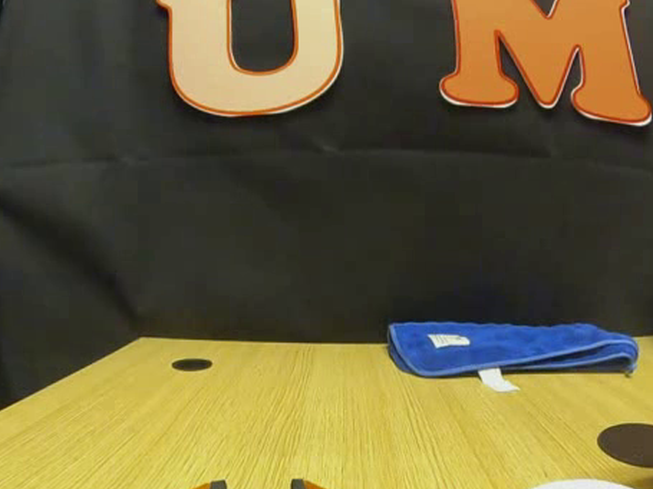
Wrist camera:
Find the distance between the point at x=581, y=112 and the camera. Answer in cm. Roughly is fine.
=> 60cm.
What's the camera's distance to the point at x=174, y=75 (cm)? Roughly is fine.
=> 66cm.
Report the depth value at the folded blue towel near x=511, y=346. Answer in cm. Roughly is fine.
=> 61cm.
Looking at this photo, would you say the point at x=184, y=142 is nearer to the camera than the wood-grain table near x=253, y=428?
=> No.
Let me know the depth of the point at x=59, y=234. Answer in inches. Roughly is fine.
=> 25in.
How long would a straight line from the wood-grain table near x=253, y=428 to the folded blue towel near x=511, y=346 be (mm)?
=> 393mm.
